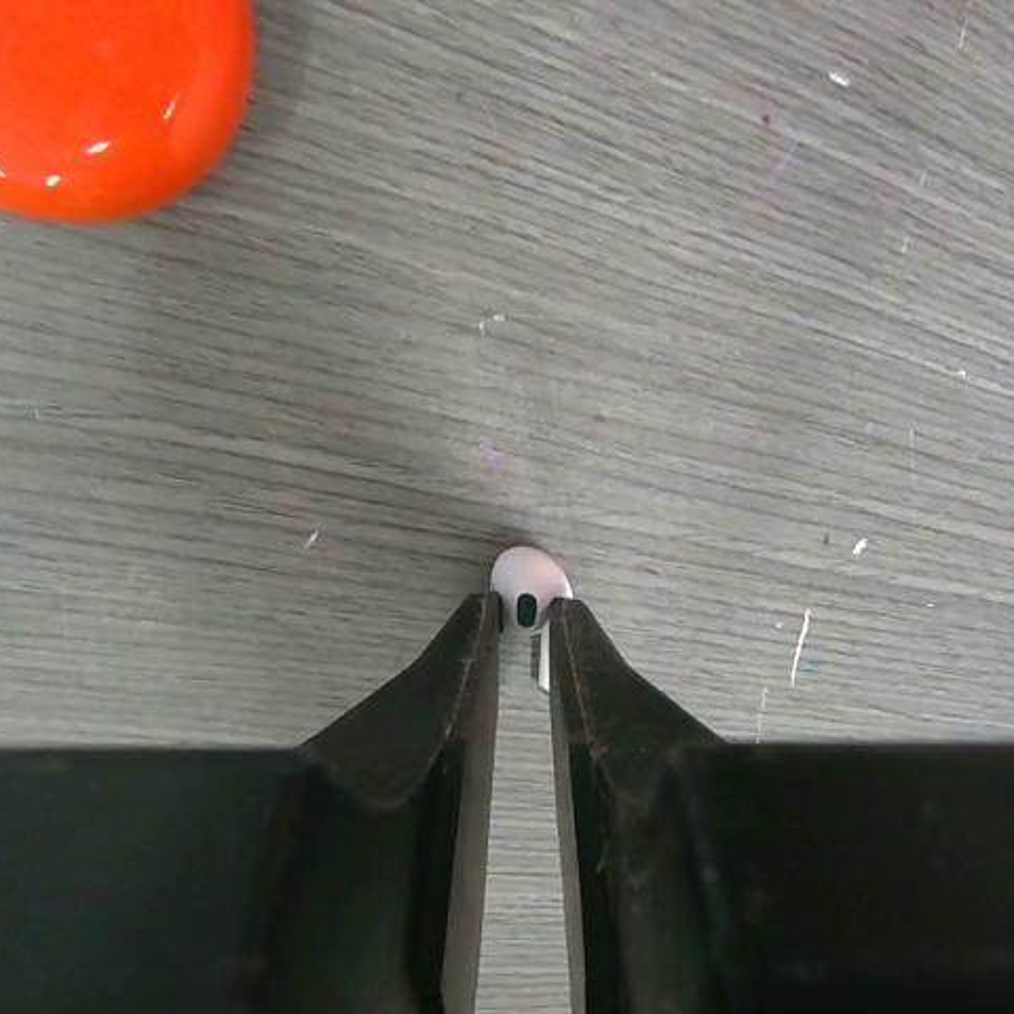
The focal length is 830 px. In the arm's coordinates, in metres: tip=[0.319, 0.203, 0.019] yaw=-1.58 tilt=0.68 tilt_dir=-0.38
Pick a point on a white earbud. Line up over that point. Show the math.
White earbud: pixel (531, 581)
Where the gripper would land: (519, 610)
Error right in the image ≈ 0.002 m
Error up in the image ≈ 0.005 m
Image right, in the arm's axes = (cos(yaw), sin(yaw)) = (cos(-1.58), sin(-1.58)) = (-0.009, -1.000)
Image up, in the arm's axes = (-sin(yaw), cos(yaw)) = (1.000, -0.009)
Move = error right × image right + error up × image up = 0.002 × (-0.009, -1.000) + 0.005 × (1.000, -0.009) = (0.005, -0.002) m
Target = tip + move = (0.319, 0.203) + (0.005, -0.002) = (0.324, 0.201) m
Distance to move = √(0.005² + (-0.002)²) = 0.005 m
Already lined up (within 0.02 m)? 0.005 < 0.02, so yes
